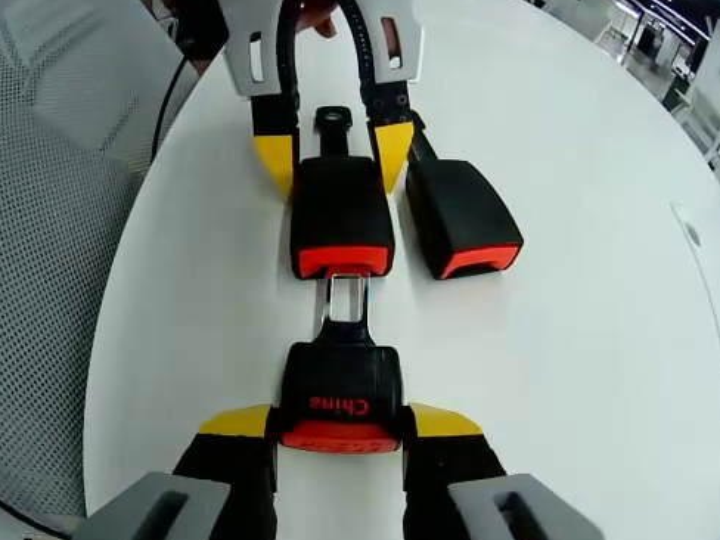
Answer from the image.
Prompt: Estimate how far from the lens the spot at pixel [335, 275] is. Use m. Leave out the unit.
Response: 0.150

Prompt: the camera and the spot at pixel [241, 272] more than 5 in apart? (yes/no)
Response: Yes

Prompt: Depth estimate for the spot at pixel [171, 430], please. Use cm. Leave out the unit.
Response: 11.6

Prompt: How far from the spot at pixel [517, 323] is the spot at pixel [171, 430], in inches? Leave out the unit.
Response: 7.5

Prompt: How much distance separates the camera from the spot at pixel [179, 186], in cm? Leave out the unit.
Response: 19.2

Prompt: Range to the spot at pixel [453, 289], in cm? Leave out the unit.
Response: 17.0

